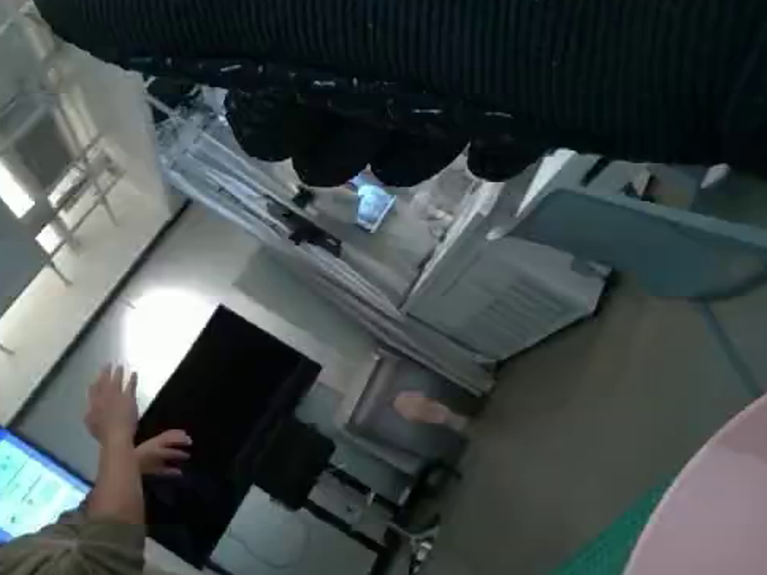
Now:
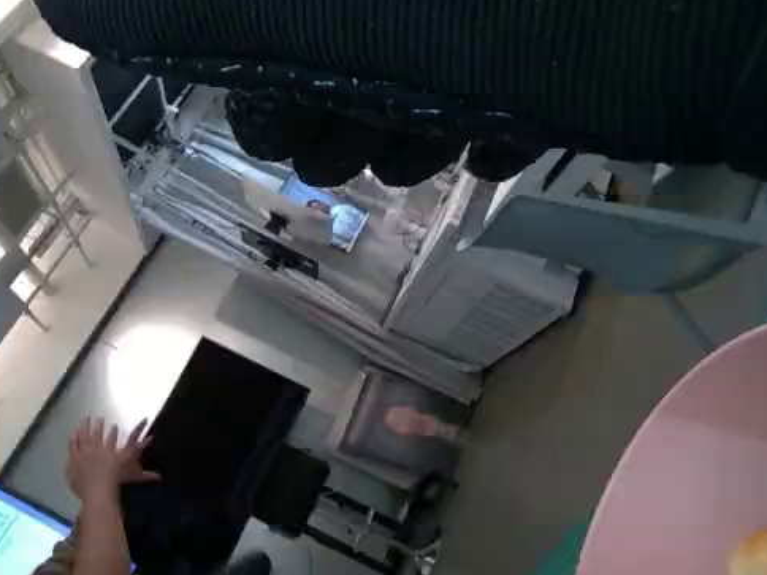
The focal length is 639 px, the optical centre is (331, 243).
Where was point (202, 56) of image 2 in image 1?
on the gripper
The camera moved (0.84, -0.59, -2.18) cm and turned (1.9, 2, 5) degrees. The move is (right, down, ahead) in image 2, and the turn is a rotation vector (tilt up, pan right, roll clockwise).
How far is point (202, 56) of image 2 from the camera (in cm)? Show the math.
Match in image 1: it moves with the camera, so can't triangulate
Depth by eye ≈ 9.1 cm
